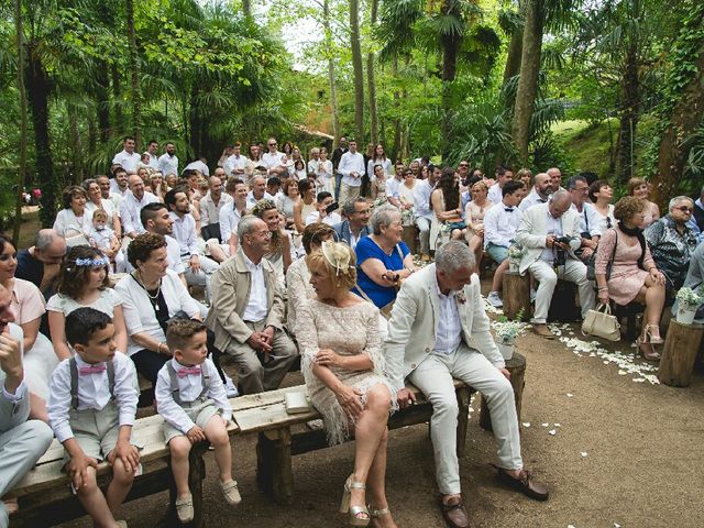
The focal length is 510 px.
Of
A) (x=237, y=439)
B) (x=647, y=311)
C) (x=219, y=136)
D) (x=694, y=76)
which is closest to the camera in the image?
(x=237, y=439)

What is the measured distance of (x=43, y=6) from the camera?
827cm

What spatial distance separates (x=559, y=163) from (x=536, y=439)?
1054 cm

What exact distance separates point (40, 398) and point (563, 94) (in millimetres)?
16782

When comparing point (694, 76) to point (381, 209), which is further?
point (694, 76)

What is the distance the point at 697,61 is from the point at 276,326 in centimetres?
686

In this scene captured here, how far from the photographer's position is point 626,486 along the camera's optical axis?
3482 millimetres

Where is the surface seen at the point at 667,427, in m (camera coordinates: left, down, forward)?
(-2.60, 1.35, 4.22)

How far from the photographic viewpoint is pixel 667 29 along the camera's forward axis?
1091 cm

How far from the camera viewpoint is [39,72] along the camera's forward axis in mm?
10148

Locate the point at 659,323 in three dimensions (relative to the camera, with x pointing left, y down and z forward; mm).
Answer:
(-3542, 691, 5887)

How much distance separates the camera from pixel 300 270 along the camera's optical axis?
4254 millimetres

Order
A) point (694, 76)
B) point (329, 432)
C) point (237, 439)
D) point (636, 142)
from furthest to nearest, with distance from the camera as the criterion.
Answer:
point (636, 142) > point (694, 76) > point (237, 439) > point (329, 432)

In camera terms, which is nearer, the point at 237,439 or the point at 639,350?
the point at 237,439

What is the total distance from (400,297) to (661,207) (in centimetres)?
612

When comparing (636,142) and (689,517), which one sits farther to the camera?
(636,142)

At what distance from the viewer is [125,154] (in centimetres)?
1101

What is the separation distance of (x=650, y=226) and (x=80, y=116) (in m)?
13.9

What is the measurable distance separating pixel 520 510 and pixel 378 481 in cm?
100

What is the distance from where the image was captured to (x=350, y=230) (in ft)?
17.5

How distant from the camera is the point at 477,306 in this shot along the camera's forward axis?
3.68 m

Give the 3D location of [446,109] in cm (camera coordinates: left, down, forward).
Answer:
(-262, -431, 1426)

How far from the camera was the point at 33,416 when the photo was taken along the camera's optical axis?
2979 millimetres
